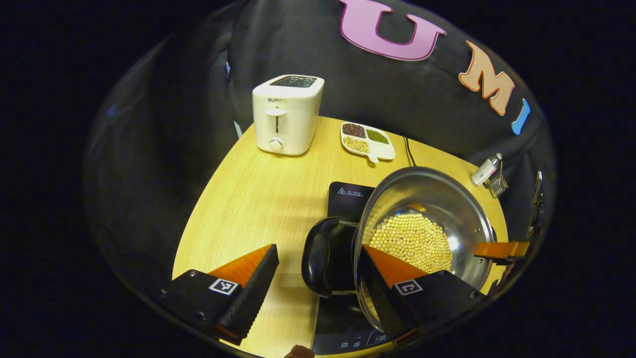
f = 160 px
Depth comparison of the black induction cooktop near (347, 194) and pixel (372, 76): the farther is pixel (372, 76).
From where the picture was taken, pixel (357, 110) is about 450 mm away.
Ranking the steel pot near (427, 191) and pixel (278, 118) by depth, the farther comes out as pixel (278, 118).
